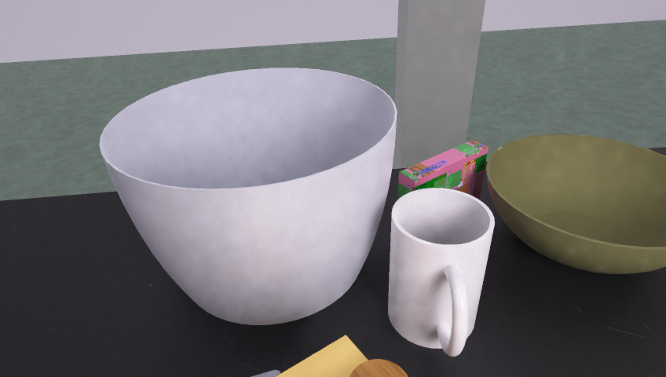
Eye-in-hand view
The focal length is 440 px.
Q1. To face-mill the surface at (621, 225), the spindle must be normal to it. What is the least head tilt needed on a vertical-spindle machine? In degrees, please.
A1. 14

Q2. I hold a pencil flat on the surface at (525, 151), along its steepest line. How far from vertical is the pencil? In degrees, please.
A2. 18

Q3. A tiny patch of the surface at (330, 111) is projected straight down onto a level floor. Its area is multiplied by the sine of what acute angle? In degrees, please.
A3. 5

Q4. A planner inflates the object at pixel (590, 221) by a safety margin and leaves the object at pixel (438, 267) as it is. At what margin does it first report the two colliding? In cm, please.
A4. 5.5

